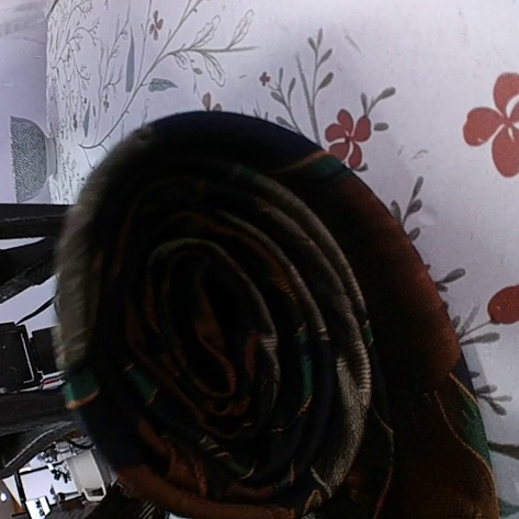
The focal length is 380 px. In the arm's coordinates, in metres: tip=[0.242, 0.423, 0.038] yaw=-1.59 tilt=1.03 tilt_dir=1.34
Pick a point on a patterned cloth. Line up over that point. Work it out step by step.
Patterned cloth: at (260, 359)
Spot straight below the gripper: (295, 411)
Error right in the image ~ 0.011 m (measured in the arm's xy plane; from this camera angle, the point appears left of the landing spot)
Error up in the image ~ 0.033 m
Image right, in the arm's axes = (cos(yaw), sin(yaw)) = (cos(-1.59), sin(-1.59)) = (-0.019, -1.000)
Image up, in the arm's axes = (-sin(yaw), cos(yaw)) = (1.000, -0.019)
Move = error right * image right + error up * image up = 0.011 * (-0.019, -1.000) + 0.033 * (1.000, -0.019) = (0.033, -0.012) m
Goal = tip + move = (0.242, 0.423) + (0.033, -0.012) = (0.275, 0.411) m
Length of the move = sqrt(0.033**2 + (-0.012)**2) = 0.035 m
Already lined up (within 0.02 m)? 0.035 >= 0.02, so no
